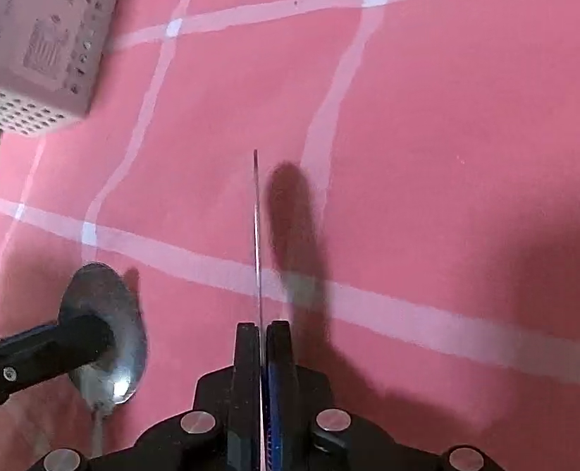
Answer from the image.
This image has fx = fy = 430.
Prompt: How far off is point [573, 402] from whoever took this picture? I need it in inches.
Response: 2.9 in

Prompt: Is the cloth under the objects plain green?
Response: No, the cloth is pinkish red with pale lines crossing it.

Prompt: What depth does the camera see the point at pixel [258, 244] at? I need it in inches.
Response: 4.7 in

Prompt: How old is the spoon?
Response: I can't tell the spoon's age from this photo.

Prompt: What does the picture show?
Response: A black gripper holds a thin metal object seen edge-on above a pinkish-red cloth with pale lines, with a metal spoon at the left and part of a perforated container in the upper left corner.

